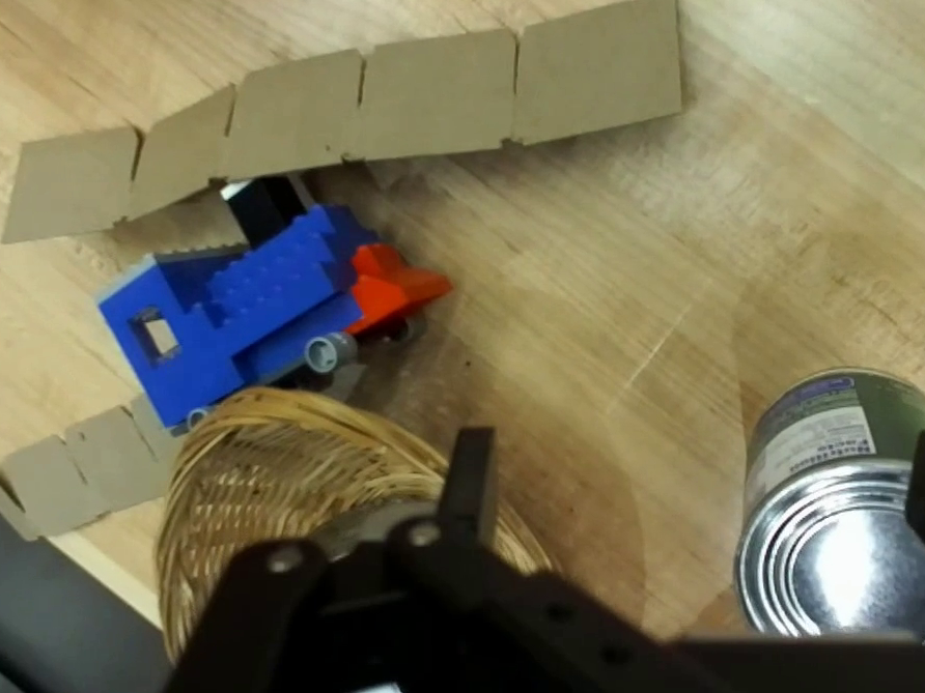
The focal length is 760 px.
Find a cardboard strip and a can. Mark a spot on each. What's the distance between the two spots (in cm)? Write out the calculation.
Cardboard strip: pixel (438, 84), depth ≈ 23.8 cm
Can: pixel (839, 573), depth ≈ 18.2 cm
Difference across the image ≈ 17.4 cm
Depth difference = 23.8 - 18.2 = 5.6 cm
Total distance = sqrt(difference across the image^2 + depth difference^2) = sqrt(17.4^2 + 5.6^2) = 18.3 cm
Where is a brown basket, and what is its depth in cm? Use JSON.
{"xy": [290, 459], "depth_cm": 27.7}
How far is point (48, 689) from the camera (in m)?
2.089
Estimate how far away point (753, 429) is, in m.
0.259
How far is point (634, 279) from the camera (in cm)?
25.5
